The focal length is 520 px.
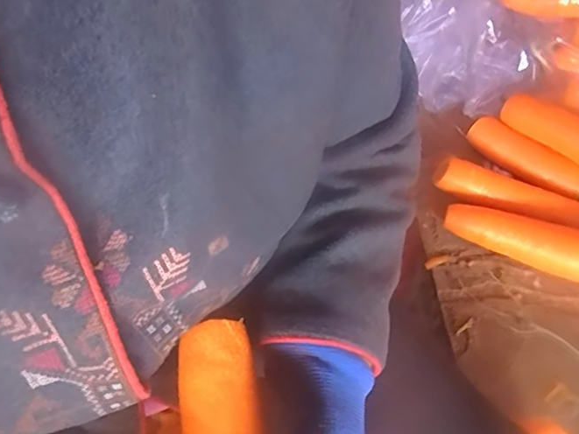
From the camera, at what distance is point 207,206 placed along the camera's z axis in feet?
0.70

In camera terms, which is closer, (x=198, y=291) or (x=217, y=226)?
(x=217, y=226)

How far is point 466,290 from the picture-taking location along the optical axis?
21.98 inches

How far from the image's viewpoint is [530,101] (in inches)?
24.23

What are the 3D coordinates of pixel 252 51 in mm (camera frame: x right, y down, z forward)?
(-15, -68, 212)

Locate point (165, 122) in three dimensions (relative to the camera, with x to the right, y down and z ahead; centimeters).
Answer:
(-4.9, -3.7, 20.2)

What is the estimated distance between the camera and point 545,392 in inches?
19.61

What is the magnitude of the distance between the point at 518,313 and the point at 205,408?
1.312 feet

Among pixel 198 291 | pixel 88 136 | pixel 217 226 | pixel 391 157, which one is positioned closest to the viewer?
pixel 88 136

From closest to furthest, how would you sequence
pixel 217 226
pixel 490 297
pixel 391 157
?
pixel 217 226
pixel 391 157
pixel 490 297

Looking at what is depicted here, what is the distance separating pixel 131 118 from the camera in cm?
20.6

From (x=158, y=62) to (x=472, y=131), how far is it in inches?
21.46

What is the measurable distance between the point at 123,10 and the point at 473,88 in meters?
0.57

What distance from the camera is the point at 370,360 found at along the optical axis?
0.939ft

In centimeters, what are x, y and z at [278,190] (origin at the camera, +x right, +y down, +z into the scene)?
(-0.6, -1.3, 25.4)

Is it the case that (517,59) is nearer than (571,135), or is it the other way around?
(571,135)

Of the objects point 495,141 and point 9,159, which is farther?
point 495,141

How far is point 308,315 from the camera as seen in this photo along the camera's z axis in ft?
0.94

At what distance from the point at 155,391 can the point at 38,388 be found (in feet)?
0.40

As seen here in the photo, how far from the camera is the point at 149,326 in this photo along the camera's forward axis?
0.844 feet

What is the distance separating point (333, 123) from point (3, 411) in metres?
0.20

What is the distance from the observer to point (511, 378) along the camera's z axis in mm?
507

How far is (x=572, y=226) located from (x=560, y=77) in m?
0.18
